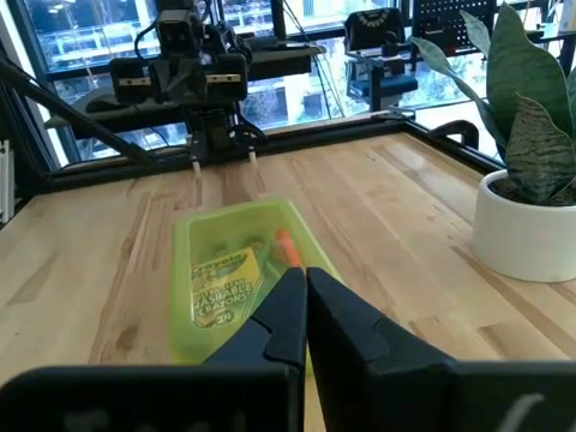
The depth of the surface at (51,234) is 54.6 centimetres.
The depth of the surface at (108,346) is 33.3 centimetres.
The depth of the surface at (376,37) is 277.0 centimetres.
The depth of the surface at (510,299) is 34.3 centimetres.
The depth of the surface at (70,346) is 33.7 centimetres.
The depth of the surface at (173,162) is 73.6 centimetres.
